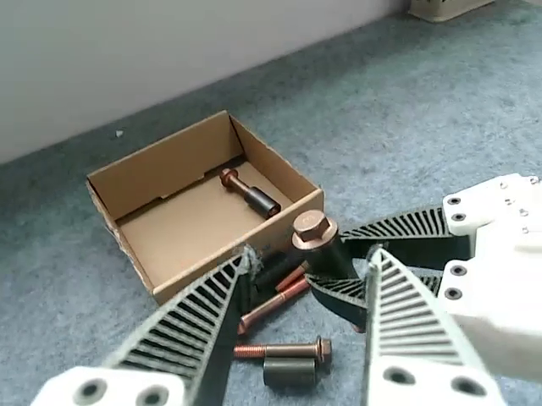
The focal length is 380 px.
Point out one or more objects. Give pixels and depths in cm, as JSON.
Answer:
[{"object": "loose sleeve", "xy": [288, 370], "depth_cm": 25.1}]

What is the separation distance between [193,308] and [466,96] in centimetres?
46.2

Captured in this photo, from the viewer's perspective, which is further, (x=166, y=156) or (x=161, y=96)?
(x=161, y=96)

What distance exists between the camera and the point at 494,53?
20.02 inches

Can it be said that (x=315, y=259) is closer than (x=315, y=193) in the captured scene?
Yes

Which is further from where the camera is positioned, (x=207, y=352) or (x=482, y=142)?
(x=482, y=142)

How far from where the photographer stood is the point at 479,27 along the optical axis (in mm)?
559

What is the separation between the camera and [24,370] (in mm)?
283

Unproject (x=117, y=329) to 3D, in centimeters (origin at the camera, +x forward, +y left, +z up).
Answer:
(29.8, 11.9, -9.9)

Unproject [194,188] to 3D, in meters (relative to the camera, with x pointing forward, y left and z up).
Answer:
(0.394, 0.079, 0.014)

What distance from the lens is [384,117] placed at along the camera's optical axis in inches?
17.42

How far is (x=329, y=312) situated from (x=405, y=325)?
0.20 meters

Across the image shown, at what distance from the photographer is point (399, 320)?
9.4 cm

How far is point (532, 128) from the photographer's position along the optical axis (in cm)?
40.5

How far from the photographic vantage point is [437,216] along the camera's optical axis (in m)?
0.17

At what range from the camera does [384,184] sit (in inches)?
14.64

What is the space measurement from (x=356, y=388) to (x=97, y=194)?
26.9 centimetres

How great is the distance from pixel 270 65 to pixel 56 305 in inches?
15.89
